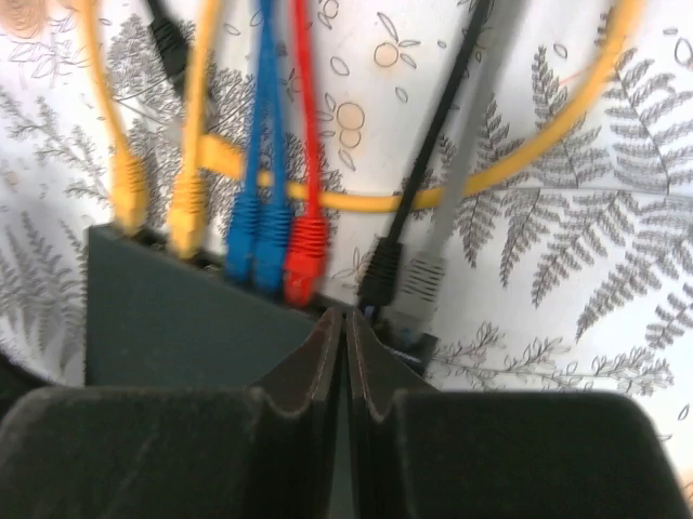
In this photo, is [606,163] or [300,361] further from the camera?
[606,163]

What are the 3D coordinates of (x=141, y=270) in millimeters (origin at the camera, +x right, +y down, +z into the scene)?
(-90, 3, 185)

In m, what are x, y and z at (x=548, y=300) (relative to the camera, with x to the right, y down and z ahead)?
(0.071, 0.013, 0.148)

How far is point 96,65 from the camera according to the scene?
18.8cm

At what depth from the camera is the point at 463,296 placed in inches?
6.25

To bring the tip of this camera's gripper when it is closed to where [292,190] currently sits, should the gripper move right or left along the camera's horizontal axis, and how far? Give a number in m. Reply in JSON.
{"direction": "left", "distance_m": 0.020}

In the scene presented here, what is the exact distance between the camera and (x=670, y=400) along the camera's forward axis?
14.2 cm

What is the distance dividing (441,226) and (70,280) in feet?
0.68

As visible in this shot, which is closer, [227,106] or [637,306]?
[637,306]

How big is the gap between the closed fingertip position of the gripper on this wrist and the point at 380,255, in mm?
28

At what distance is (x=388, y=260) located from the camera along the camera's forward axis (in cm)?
15.9

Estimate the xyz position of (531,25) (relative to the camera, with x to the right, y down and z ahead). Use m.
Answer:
(0.057, -0.073, 0.129)

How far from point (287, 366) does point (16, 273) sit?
24.3 cm

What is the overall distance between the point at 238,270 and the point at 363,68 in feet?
0.30

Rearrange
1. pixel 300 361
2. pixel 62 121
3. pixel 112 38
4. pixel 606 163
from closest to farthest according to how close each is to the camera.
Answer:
pixel 300 361, pixel 606 163, pixel 112 38, pixel 62 121

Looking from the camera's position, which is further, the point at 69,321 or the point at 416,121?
the point at 69,321

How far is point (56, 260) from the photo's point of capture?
23.5 centimetres

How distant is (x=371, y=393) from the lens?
76mm

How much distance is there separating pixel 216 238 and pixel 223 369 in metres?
0.06

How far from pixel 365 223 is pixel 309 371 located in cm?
8.5

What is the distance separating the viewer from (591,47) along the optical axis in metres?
0.12

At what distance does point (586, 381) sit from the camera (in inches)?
5.94

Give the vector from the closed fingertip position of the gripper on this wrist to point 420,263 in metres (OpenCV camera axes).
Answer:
(0.029, -0.020, 0.010)

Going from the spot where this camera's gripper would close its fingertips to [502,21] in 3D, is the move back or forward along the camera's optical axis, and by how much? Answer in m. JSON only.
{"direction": "back", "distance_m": 0.018}

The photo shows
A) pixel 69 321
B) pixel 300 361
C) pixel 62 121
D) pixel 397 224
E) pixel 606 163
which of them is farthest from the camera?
pixel 69 321

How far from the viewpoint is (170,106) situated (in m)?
0.18
